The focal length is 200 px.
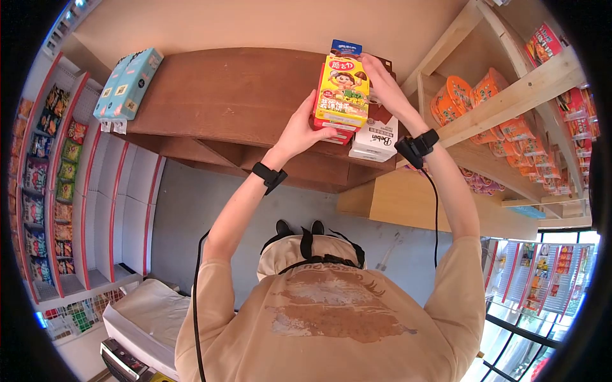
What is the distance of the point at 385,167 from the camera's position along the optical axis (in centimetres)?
50.2

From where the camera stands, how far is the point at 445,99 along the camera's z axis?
36.0 centimetres

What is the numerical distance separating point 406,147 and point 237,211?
344 millimetres

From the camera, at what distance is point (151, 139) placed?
94.5 cm

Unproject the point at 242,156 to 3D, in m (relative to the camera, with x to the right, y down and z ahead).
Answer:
(-0.321, -0.146, 0.967)

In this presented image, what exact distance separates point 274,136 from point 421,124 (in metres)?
0.357

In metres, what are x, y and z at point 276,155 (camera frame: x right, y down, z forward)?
(-0.058, -0.059, 0.384)

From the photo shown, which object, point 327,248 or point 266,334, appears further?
point 327,248

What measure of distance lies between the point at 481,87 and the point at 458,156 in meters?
0.237

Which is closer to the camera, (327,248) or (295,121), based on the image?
(295,121)

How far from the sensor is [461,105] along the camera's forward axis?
333 millimetres

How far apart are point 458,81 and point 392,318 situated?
1.824 feet

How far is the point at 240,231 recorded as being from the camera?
363mm

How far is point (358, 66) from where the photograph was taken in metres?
0.318

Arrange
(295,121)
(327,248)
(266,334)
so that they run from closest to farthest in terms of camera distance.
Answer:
(266,334) → (295,121) → (327,248)

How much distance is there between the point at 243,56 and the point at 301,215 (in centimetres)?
112.3

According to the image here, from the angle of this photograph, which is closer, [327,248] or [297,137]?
[297,137]

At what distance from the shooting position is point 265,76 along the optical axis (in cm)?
51.9

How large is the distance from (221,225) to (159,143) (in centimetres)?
102.4

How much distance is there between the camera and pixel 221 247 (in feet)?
1.089

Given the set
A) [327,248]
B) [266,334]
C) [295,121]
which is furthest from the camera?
[327,248]

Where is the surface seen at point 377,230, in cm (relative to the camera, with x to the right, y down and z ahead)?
(56.7, 36.2, 145.8)

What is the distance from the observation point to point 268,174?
0.377 meters
